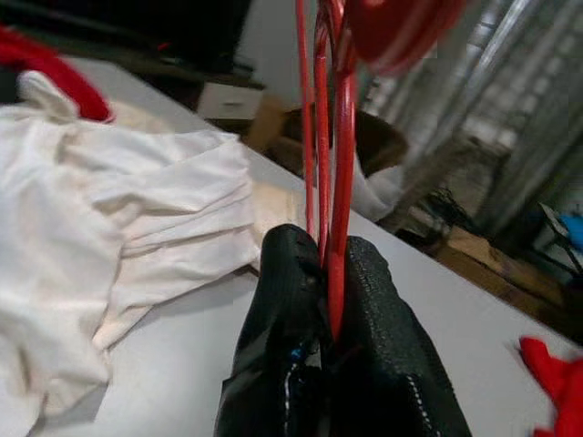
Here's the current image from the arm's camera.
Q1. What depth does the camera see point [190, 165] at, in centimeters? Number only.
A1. 37.7

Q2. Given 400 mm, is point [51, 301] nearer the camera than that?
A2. Yes

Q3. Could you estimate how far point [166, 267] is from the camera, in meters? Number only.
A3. 0.348

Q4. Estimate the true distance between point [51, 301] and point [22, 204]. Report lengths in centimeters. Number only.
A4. 7.0

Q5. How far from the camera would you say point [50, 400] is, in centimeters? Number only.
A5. 22.4

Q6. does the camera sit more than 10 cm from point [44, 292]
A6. Yes

